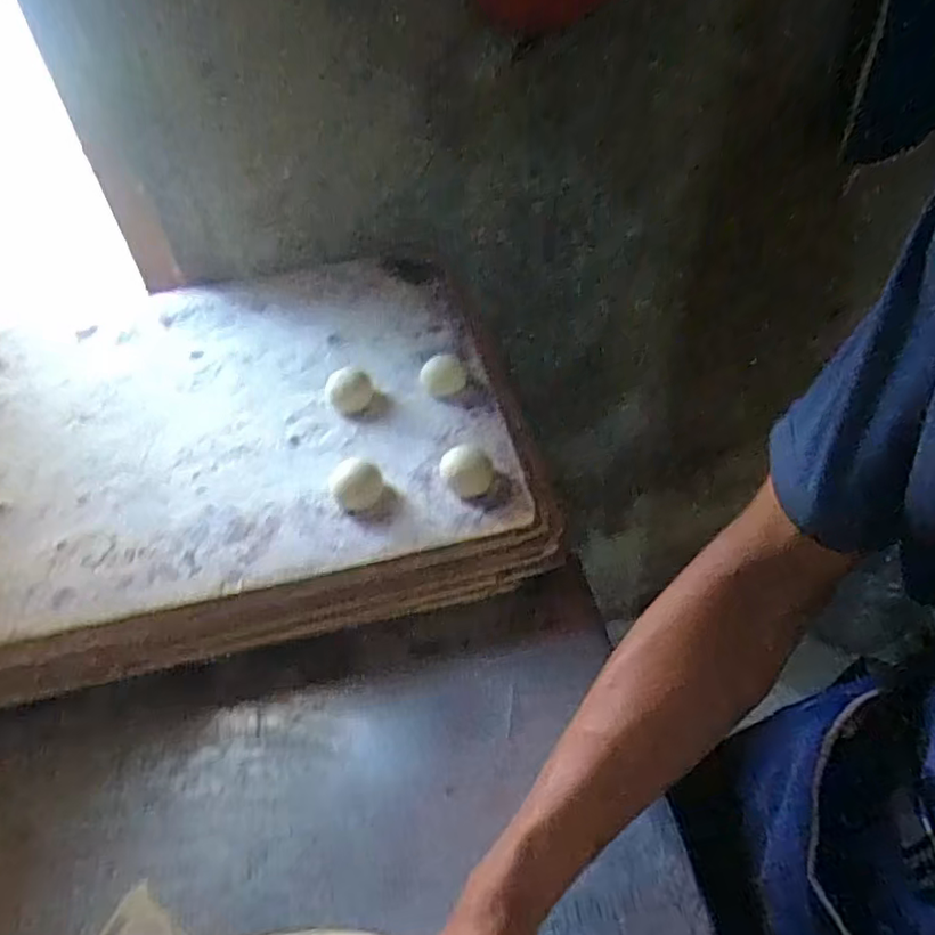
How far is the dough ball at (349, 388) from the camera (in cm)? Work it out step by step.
Endpoints: (324, 391), (374, 391)
True span ≈ 4.6 cm
Apparent span = 374 − 324 = 50 px
Focal length ≈ 720 px
Distance from the camera = focal length × true span / apparent span = 720 × 4.6 / 50 = 66.2 cm
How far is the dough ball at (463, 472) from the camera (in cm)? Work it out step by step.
Endpoints: (439, 471), (494, 471)
True span ≈ 4.4 cm
Apparent span = 494 − 439 = 55 px
Distance from the camera = focal length × true span / apparent span = 720 × 4.4 / 55 = 57.6 cm
